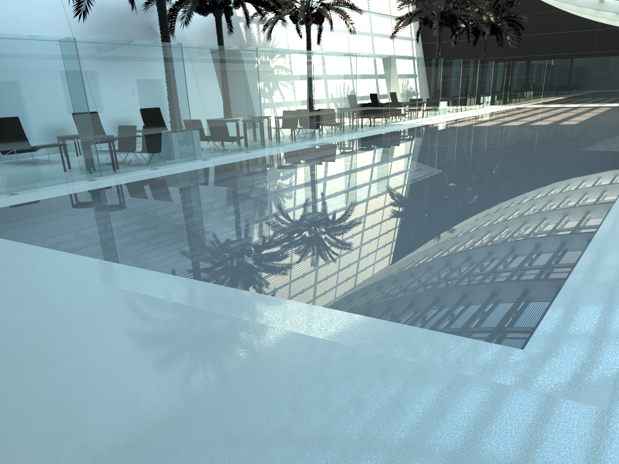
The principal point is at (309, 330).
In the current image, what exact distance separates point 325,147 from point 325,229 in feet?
33.0

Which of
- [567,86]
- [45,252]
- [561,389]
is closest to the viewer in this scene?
[561,389]

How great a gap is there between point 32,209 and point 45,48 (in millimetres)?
3607

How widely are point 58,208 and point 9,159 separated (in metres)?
2.24

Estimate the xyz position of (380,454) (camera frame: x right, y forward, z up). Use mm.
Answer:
(337, 2500, -588)

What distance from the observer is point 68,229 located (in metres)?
7.19

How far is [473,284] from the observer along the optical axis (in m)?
4.67

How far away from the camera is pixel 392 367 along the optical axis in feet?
10.7

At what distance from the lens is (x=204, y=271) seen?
5278mm

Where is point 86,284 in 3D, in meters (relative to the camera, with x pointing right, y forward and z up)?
(-2.08, 4.91, 0.43)

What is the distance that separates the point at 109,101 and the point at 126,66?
905mm

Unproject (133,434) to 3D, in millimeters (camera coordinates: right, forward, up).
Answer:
(-907, 2712, -539)

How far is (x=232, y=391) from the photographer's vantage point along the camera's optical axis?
3064mm

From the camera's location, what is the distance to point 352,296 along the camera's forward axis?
4511mm

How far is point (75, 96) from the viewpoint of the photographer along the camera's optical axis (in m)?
10.5

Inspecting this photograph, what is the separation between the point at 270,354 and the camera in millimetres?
3471

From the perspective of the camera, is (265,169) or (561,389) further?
(265,169)

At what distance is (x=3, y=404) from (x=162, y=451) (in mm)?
1142

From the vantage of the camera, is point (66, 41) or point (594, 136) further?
point (594, 136)

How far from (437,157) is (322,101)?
663cm

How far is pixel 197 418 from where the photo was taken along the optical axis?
9.26 feet

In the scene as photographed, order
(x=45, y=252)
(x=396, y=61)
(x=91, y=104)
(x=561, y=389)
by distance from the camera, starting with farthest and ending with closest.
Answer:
(x=396, y=61)
(x=91, y=104)
(x=45, y=252)
(x=561, y=389)

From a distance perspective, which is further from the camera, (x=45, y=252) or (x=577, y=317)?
(x=45, y=252)
